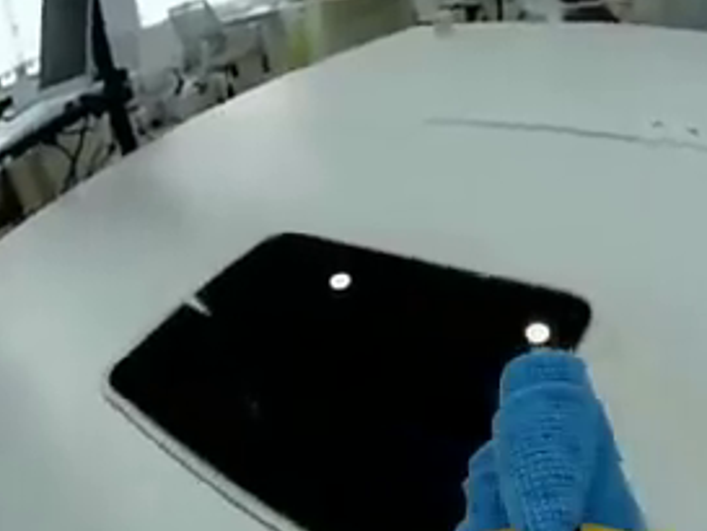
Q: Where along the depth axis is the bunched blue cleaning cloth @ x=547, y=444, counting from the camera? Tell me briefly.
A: Roughly 11.4 centimeters from the viewpoint.
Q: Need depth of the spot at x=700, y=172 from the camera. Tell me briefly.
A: Depth: 32.9 centimeters.
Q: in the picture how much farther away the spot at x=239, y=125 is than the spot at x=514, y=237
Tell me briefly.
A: Roughly 40.7 centimeters farther from the camera.
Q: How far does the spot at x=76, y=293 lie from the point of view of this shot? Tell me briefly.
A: 41.2 centimeters, roughly.
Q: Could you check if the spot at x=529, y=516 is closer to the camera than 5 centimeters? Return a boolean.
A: False
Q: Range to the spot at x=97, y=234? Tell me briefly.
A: Depth: 51.5 centimeters.
